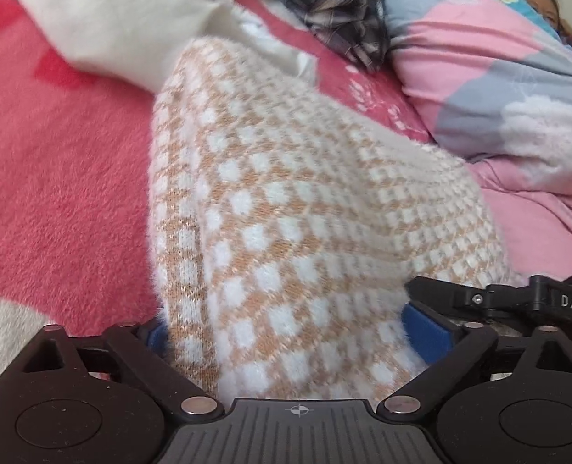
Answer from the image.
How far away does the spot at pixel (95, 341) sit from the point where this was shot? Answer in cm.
8.5 cm.

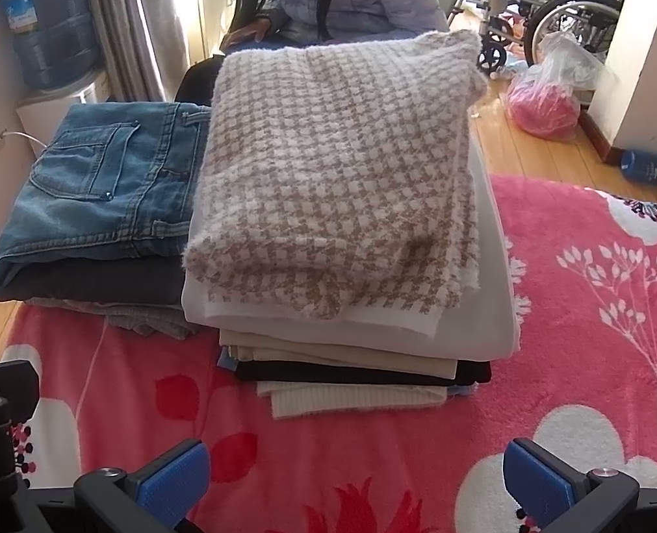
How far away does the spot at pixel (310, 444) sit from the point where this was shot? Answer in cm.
38.1 cm.

